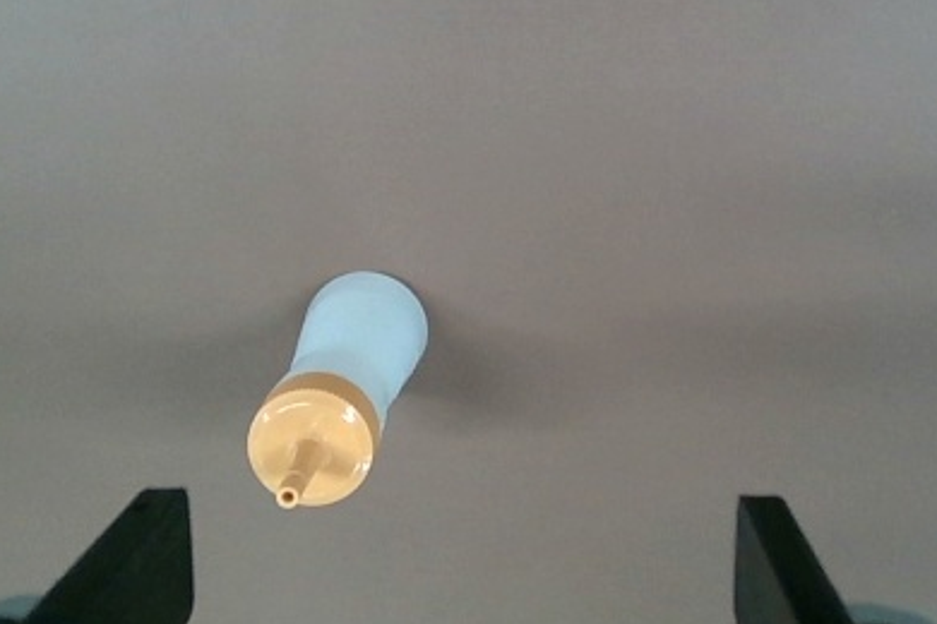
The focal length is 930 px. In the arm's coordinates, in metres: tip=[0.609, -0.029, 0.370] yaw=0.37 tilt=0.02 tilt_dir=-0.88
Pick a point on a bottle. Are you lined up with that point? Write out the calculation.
Bottle: at (315, 435)
Spot straight below the gripper: (503, 196)
Error right in the picture: about -0.076 m
Error up in the picture: about -0.075 m
Picture right, in the arm's axes = (cos(yaw), sin(yaw)) = (cos(0.37), sin(0.37)) = (0.932, 0.362)
Picture up, in the arm's axes = (-sin(yaw), cos(yaw)) = (-0.362, 0.932)
Move = error right * picture right + error up * picture up = -0.076 * (0.932, 0.362) + (-0.075) * (-0.362, 0.932) = (-0.044, -0.097) m
New position = tip + move = (0.609, -0.029) + (-0.044, -0.097) = (0.565, -0.126) m
Distance to move = sqrt((-0.044)^2 + (-0.097)^2) = 0.107 m
Lined up (within 0.02 m)? 0.107 >= 0.02, so no
